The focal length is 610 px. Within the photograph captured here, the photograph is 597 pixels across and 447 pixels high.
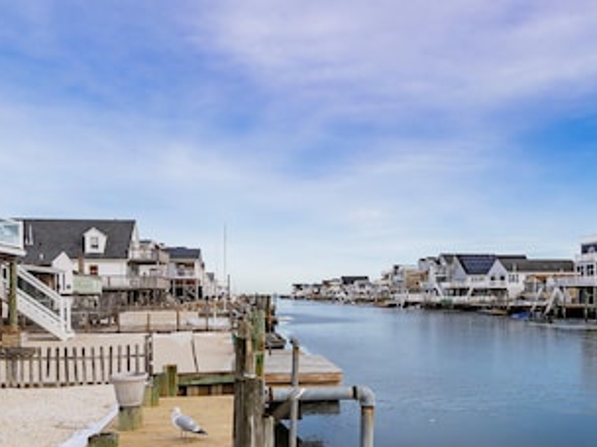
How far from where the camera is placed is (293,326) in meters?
75.8

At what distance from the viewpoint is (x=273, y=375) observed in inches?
644

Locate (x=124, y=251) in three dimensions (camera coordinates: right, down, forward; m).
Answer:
(-17.65, 3.31, 65.67)

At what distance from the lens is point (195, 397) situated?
1454cm

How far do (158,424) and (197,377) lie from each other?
16.9 ft

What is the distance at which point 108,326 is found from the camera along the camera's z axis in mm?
38412

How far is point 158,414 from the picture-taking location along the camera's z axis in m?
11.8

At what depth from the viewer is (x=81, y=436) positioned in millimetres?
10661

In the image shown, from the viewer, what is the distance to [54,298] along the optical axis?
29.5 metres

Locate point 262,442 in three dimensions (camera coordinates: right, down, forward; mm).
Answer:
(-248, 1550, 4190)

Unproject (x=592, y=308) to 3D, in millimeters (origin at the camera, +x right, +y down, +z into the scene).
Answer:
(34838, 10086, 68177)

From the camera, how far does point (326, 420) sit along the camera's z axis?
720 inches

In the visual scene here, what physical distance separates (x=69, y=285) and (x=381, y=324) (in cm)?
4551

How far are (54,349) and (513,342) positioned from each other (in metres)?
34.7

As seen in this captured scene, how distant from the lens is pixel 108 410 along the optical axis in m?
13.2
